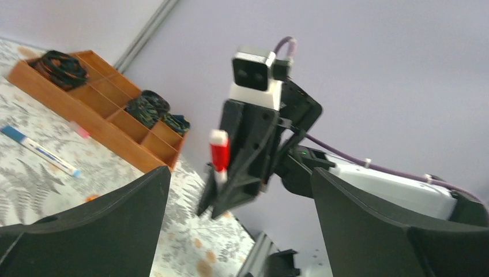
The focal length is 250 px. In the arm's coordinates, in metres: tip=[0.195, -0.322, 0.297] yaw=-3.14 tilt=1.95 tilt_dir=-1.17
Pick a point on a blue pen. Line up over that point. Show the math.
Blue pen: at (7, 130)
Spot straight below the gripper: below the picture
Gap right in the picture: about -0.233 m
Gap up in the picture: about 0.226 m
Picture right, in the arm's axes = (cos(yaw), sin(yaw)) = (cos(-3.14), sin(-3.14)) = (-1.000, -0.002)
Picture up, in the arm's axes = (-sin(yaw), cos(yaw)) = (0.002, -1.000)
Move = gap right * picture right + gap up * picture up = -0.233 * (-1.000, -0.002) + 0.226 * (0.002, -1.000) = (0.233, -0.226) m
Target = tip + move = (0.195, -0.322) + (0.233, -0.226) = (0.428, -0.548) m
Distance to move = sqrt(0.233^2 + (-0.226)^2) = 0.325 m
Lined up already (within 0.02 m)? 0.325 >= 0.02, so no
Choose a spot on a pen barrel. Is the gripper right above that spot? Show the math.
Pen barrel: at (27, 142)
Spot straight below the gripper: below the picture
Gap right in the picture: about -0.202 m
Gap up in the picture: about 0.229 m
Picture right, in the arm's axes = (cos(yaw), sin(yaw)) = (cos(-3.14), sin(-3.14)) = (-1.000, -0.002)
Picture up, in the arm's axes = (-sin(yaw), cos(yaw)) = (0.002, -1.000)
Move = gap right * picture right + gap up * picture up = -0.202 * (-1.000, -0.002) + 0.229 * (0.002, -1.000) = (0.202, -0.229) m
Target = tip + move = (0.195, -0.322) + (0.202, -0.229) = (0.397, -0.551) m
Distance to move = sqrt(0.202^2 + (-0.229)^2) = 0.305 m
Lined up (within 0.02 m)? 0.305 >= 0.02, so no
